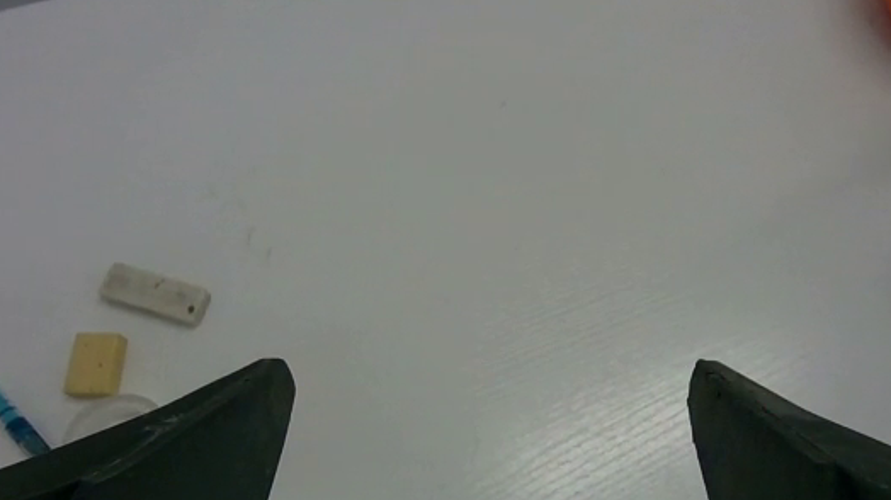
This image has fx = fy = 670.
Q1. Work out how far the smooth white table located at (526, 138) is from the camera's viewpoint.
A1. Roughly 17 inches from the viewpoint.

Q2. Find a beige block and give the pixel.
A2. (94, 363)

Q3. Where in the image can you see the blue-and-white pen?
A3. (4, 409)

